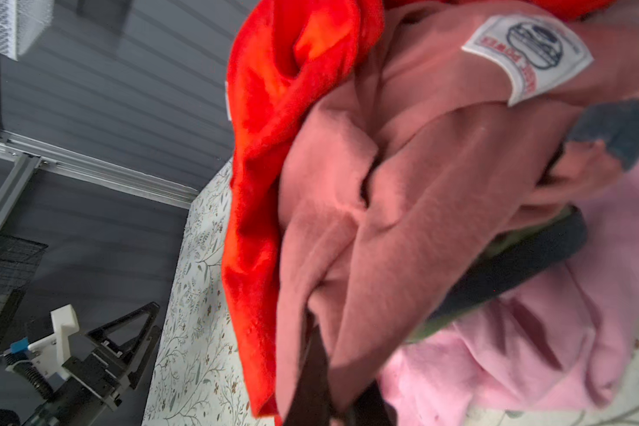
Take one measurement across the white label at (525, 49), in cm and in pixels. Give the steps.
True size: about 3.5 cm
Edges: (497, 15), (555, 86)
Apparent size = sqrt((555 - 497)^2 + (86 - 15)^2) = 92 px
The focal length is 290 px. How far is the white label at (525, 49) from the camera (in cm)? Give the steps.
Distance from the camera = focal length * true size / apparent size = 290 * 3.5 / 92 = 11.0 cm
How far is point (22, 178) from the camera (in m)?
0.661
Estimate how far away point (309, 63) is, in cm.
12.6
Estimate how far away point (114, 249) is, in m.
0.739
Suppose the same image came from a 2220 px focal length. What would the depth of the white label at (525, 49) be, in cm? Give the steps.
Distance from the camera = focal length * true size / apparent size = 2220 * 3.5 / 92 = 84.5 cm
